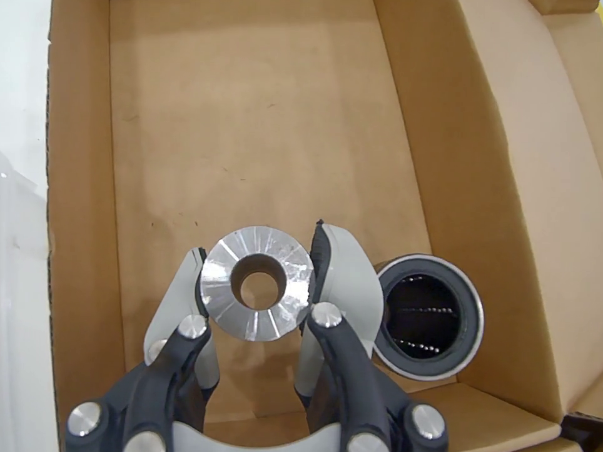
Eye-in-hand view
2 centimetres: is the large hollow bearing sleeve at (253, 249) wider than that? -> Yes.
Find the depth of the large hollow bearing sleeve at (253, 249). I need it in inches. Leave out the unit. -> 4.3
